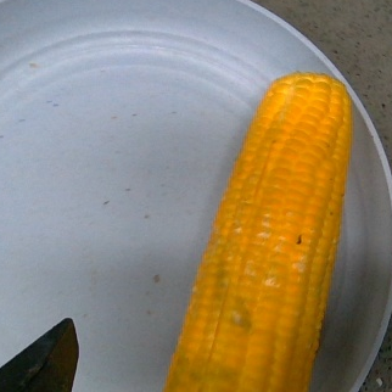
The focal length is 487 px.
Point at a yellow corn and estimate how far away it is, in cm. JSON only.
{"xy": [264, 272], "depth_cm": 16.7}
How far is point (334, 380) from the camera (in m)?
0.187
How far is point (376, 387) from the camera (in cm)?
21.0
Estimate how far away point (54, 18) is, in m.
0.215
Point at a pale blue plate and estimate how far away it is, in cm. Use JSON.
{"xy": [22, 205], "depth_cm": 21.2}
